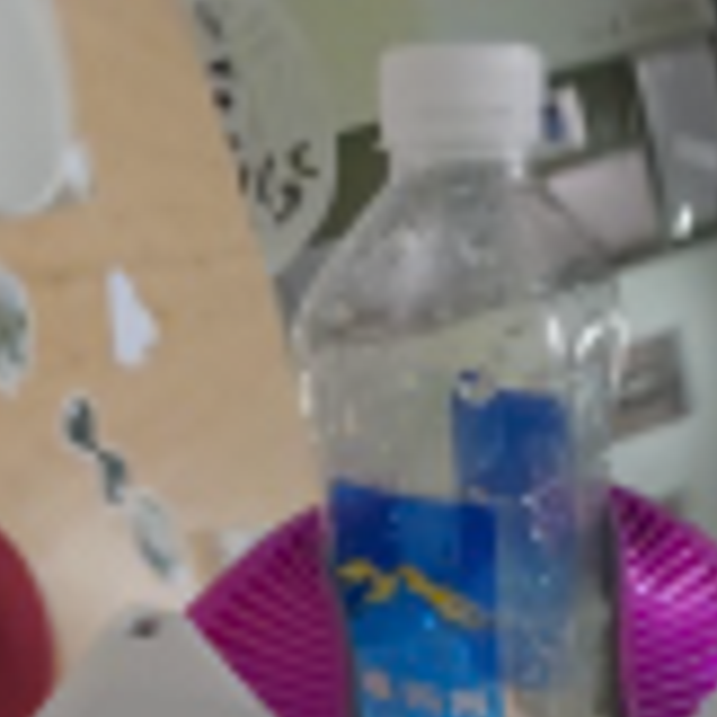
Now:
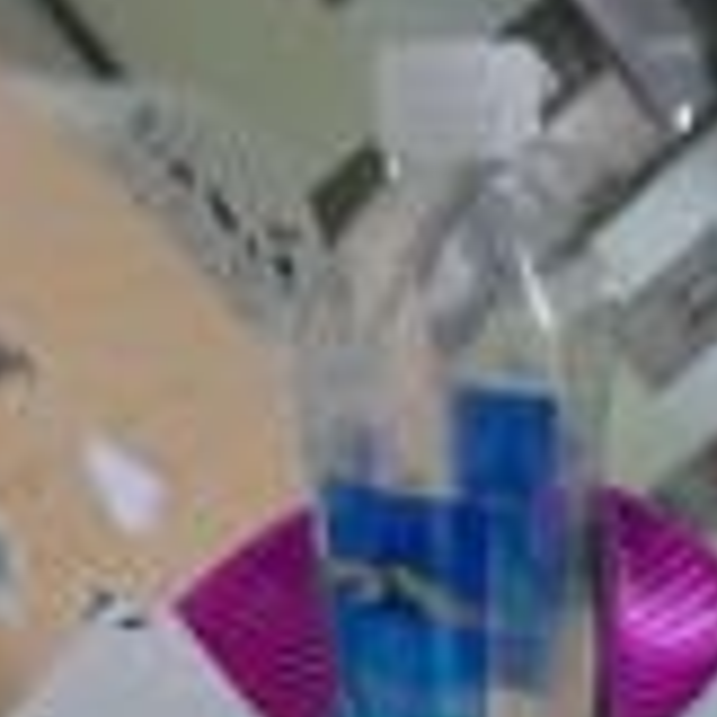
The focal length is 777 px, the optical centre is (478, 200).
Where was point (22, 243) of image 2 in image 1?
[123, 92]
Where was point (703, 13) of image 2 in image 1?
out of view
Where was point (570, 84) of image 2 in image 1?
[596, 144]
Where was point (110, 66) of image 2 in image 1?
out of view
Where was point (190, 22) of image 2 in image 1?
out of view
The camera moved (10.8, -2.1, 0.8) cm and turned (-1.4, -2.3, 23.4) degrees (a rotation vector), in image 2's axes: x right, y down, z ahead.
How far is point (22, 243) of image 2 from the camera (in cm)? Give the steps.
Match in image 1: (123, 92)
Lens distortion: too large to triangulate
Estimated depth ≈ 56.2 cm
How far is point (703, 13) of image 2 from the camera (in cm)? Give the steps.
Match in image 1: out of view, so can't triangulate
Estimated depth ≈ 384.4 cm
